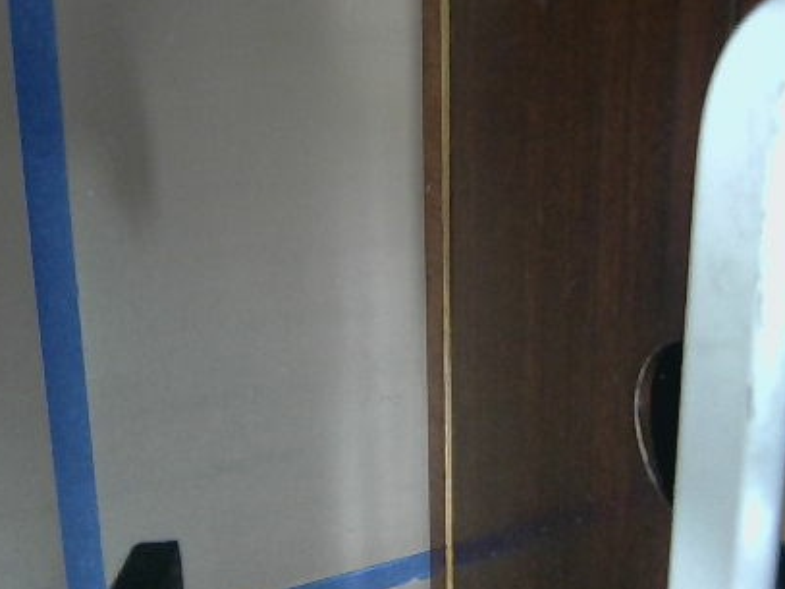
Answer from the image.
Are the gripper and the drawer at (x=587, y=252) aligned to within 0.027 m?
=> No.
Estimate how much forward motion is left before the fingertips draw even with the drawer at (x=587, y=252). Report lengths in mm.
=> 43 mm.
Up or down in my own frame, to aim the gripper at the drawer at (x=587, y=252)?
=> Up.
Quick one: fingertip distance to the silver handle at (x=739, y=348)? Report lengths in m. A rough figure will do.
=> 0.07 m.
